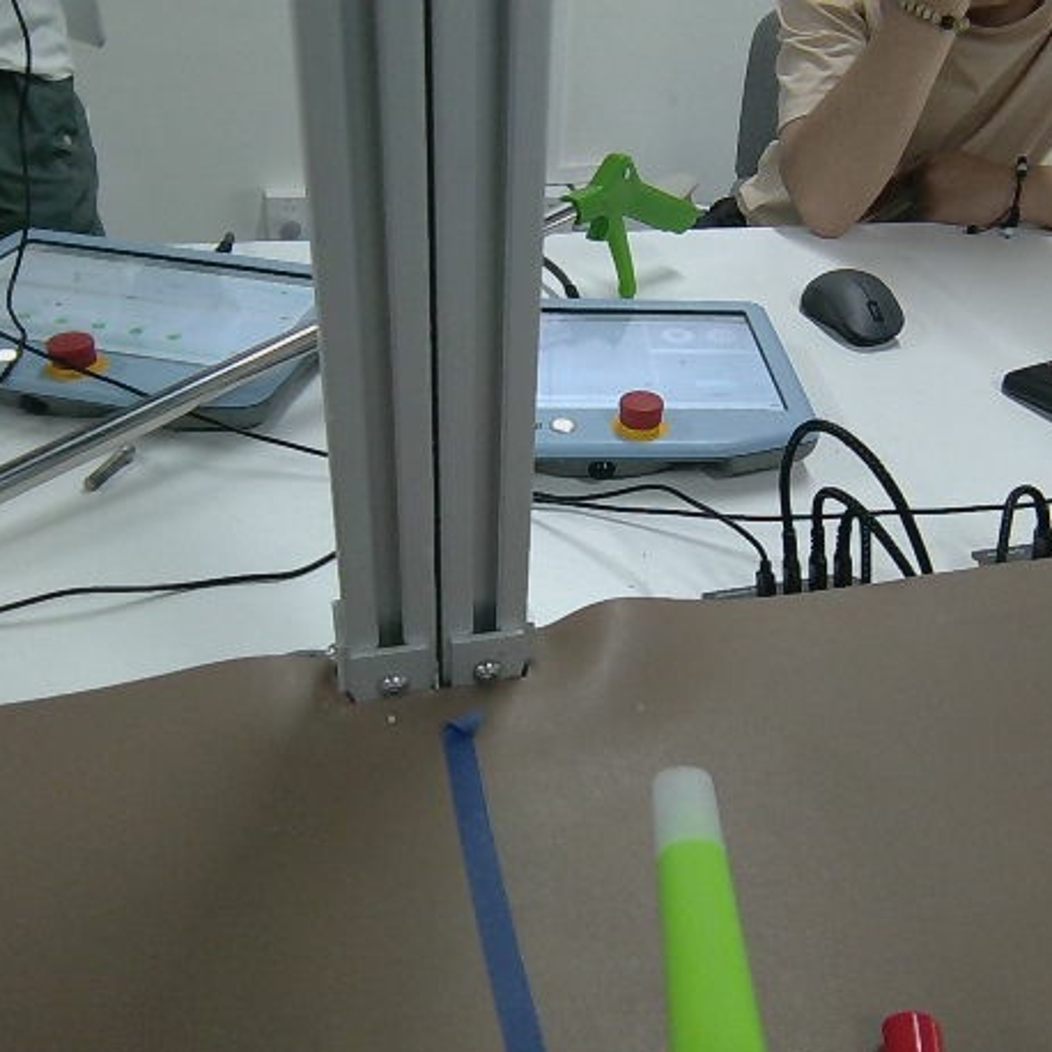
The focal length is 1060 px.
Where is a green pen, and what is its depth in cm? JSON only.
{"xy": [720, 1050], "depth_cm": 16.6}
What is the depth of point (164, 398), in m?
0.634
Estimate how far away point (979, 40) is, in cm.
112.5
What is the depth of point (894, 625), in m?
0.441
